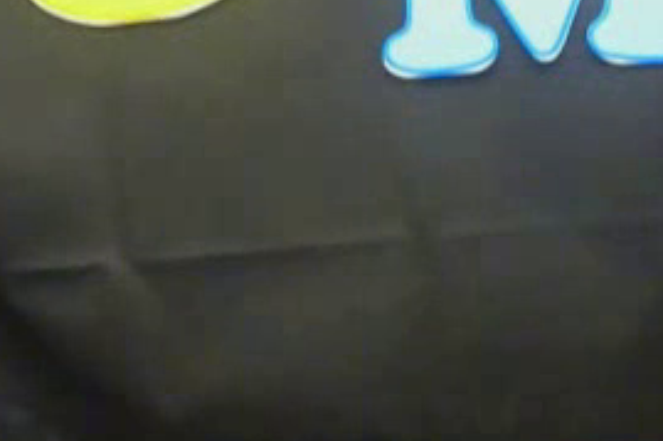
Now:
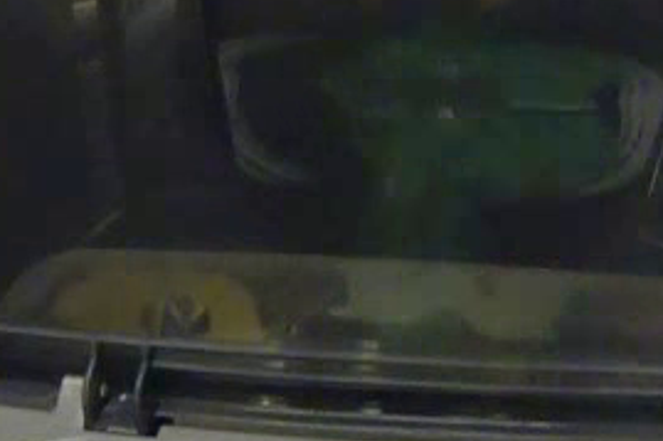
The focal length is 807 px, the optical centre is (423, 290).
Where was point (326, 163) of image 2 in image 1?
out of view
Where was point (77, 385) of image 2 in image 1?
out of view
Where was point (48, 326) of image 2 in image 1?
out of view
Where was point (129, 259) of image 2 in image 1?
out of view
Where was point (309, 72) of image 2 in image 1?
out of view
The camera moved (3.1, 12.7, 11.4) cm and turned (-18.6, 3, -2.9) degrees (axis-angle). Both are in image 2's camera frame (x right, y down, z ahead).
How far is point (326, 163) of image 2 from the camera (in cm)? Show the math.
In image 1: out of view, so can't triangulate
Depth by eye ≈ 23.5 cm
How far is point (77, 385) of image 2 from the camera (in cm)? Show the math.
In image 1: out of view, so can't triangulate
Depth by eye ≈ 28.5 cm
